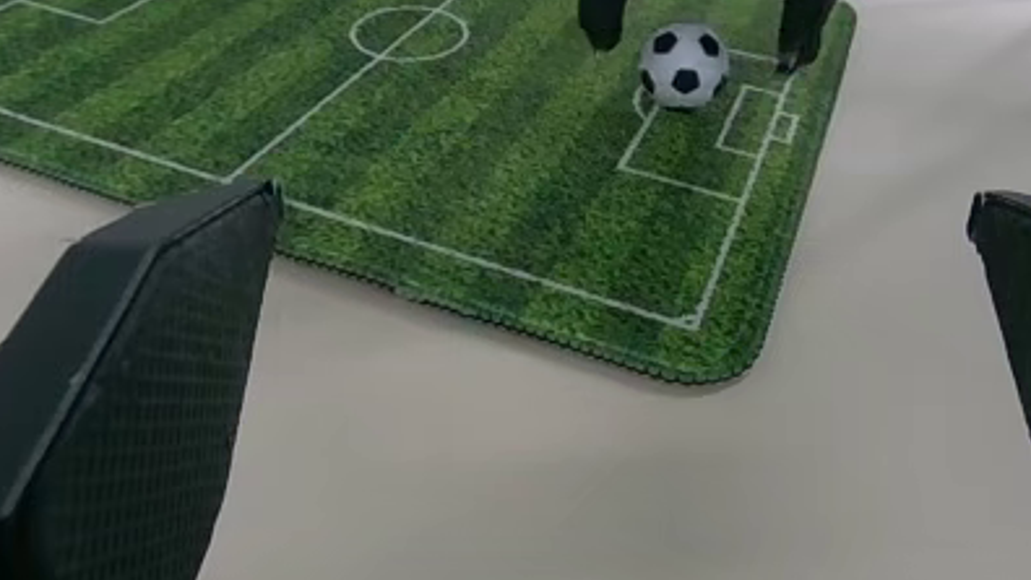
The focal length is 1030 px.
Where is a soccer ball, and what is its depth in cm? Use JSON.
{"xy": [686, 55], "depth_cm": 26.4}
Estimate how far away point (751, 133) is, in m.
0.256
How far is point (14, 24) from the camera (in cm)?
27.5
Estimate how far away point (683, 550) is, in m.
0.150
